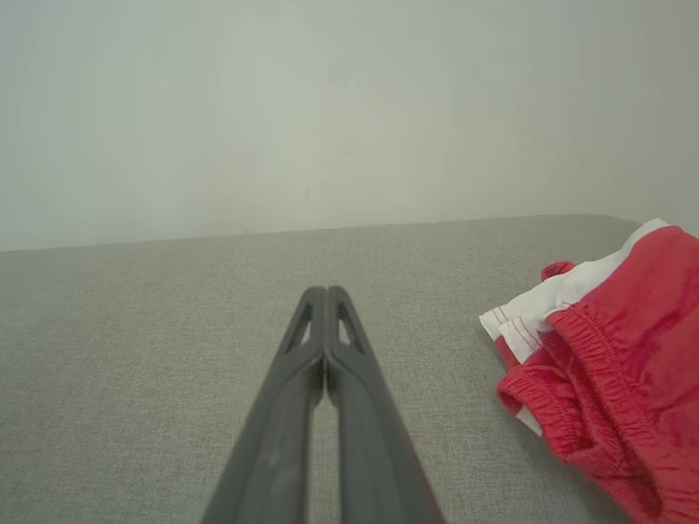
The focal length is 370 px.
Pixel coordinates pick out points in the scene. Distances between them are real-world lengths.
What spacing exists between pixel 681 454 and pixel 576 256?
24.5 centimetres

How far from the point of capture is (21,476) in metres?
0.206

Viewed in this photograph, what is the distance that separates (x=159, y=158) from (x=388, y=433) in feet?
2.050

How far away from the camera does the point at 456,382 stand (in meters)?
0.242

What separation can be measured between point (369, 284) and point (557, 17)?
1.439ft

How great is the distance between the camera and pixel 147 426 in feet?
0.753

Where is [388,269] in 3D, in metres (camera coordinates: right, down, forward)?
(0.037, 0.008, 0.360)

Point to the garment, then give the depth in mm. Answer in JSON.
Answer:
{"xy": [663, 358], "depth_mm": 184}

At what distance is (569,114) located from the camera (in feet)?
1.728

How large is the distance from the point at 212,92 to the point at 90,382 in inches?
16.68

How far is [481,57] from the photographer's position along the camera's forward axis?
1.618ft

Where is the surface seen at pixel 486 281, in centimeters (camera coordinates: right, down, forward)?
(12.2, 1.7, 33.5)

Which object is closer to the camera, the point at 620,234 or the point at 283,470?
the point at 283,470

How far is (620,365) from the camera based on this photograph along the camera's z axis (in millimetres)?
188

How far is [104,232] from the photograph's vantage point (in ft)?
2.095

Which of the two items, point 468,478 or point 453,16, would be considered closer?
point 468,478

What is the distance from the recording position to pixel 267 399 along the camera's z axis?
68mm

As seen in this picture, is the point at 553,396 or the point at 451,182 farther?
the point at 451,182
